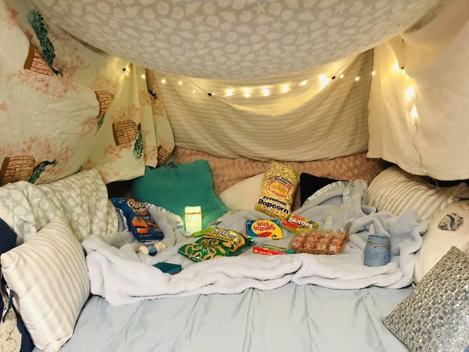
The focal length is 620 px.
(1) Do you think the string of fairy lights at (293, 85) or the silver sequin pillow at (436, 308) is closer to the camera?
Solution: Checking the string of fairy lights at (293, 85) against the silver sequin pillow at (436, 308), the one with less depth is the silver sequin pillow.
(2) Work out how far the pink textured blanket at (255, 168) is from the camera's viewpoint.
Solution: The camera is separated from the pink textured blanket at (255, 168) by 306.7 centimeters.
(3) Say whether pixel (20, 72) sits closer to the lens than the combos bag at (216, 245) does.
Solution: yes
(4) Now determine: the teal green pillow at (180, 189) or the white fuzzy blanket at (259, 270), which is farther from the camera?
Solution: From the camera's viewpoint, the farther of the teal green pillow at (180, 189) and the white fuzzy blanket at (259, 270) is the teal green pillow.
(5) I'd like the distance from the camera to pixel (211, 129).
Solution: Pixel (211, 129) is at a depth of 303.6 centimeters.
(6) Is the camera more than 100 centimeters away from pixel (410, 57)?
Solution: yes
